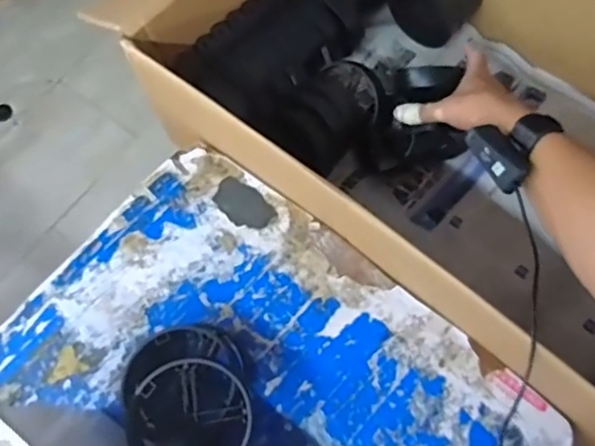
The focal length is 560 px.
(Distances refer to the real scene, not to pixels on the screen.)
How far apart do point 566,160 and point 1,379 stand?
1.877ft

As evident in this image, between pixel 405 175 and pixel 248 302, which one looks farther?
pixel 405 175

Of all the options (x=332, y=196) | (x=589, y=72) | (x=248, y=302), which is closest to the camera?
(x=332, y=196)

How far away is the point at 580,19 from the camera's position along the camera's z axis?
0.59m

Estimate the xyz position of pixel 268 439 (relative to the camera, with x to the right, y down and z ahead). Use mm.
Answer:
(-25, 200, 529)

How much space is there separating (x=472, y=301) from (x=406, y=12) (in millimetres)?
435

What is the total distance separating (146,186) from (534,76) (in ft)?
1.69

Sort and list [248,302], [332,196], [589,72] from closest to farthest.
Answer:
[332,196]
[248,302]
[589,72]

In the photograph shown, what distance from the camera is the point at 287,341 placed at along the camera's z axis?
0.55 metres

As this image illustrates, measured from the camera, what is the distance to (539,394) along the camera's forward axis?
0.49 meters

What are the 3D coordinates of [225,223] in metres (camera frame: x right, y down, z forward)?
(-0.072, 0.000, 0.605)

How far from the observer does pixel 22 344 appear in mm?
598

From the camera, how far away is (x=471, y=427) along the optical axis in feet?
1.63

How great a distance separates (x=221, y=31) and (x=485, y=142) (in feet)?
1.17

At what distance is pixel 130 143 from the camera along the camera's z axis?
1618 mm

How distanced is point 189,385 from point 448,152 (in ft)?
1.36

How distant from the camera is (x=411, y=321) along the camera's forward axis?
54.0 centimetres

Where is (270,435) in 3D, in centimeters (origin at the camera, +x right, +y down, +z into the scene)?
(-2.3, 19.7, 52.9)

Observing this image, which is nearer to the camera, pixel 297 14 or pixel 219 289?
pixel 219 289

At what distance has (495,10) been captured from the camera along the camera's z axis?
707 millimetres

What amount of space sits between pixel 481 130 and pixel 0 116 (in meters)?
1.47

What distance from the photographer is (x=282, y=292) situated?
22.49 inches
